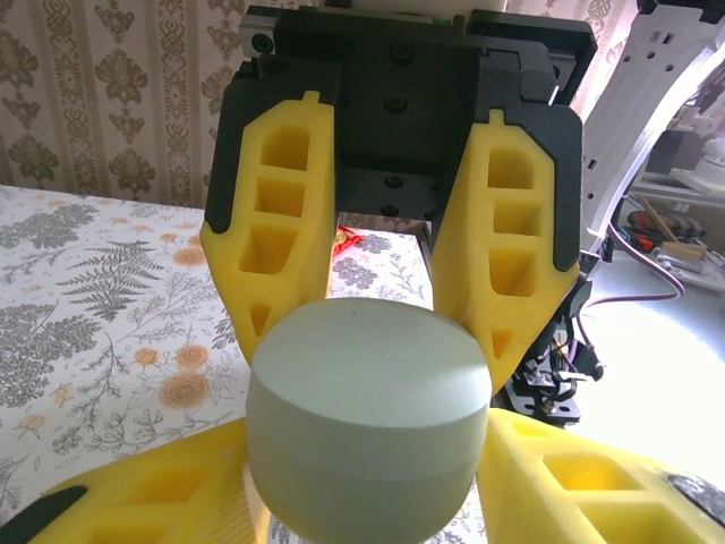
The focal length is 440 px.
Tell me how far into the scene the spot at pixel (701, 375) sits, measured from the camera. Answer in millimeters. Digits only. 516
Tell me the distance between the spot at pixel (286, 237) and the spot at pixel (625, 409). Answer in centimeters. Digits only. 47.1
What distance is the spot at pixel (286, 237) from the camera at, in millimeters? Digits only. 97
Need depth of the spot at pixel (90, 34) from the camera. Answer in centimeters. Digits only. 57.5
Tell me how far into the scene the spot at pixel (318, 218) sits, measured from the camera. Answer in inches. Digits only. 3.8
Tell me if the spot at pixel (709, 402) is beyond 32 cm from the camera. Yep.
